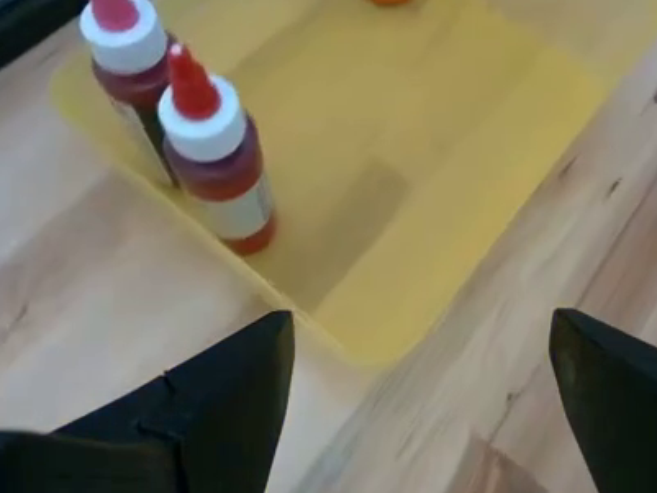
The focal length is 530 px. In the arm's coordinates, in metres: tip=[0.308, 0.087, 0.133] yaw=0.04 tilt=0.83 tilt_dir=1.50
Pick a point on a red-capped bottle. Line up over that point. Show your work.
Red-capped bottle: at (215, 158)
Going straight down, the gripper lands at: (365, 431)
Offset right in the picture ≈ -0.061 m
Offset up in the picture ≈ 0.077 m
Picture right, in the arm's axes = (cos(yaw), sin(yaw)) = (cos(0.04), sin(0.04)) = (0.999, 0.040)
Picture up, in the arm's axes = (-sin(yaw), cos(yaw)) = (-0.040, 0.999)
Move = offset right · picture right + offset up · picture up = -0.061 · (0.999, 0.040) + 0.077 · (-0.040, 0.999) = (-0.064, 0.074) m
New position = tip + move = (0.308, 0.087) + (-0.064, 0.074) = (0.244, 0.161) m
Length of the move = √((-0.064)² + 0.074²) = 0.098 m
Lined up before moving (within 0.02 m)? 0.098 ≥ 0.02, so no
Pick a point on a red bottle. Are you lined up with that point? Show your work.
Red bottle: at (123, 33)
Going straight down, the gripper lands at: (365, 431)
Offset right in the picture ≈ -0.096 m
Offset up in the picture ≈ 0.118 m
Picture right, in the arm's axes = (cos(yaw), sin(yaw)) = (cos(0.04), sin(0.04)) = (0.999, 0.040)
Picture up, in the arm's axes = (-sin(yaw), cos(yaw)) = (-0.040, 0.999)
Move = offset right · picture right + offset up · picture up = -0.096 · (0.999, 0.040) + 0.118 · (-0.040, 0.999) = (-0.101, 0.114) m
New position = tip + move = (0.308, 0.087) + (-0.101, 0.114) = (0.207, 0.201) m
Length of the move = √((-0.101)² + 0.114²) = 0.152 m
Lined up (within 0.02 m)? 0.152 ≥ 0.02, so no
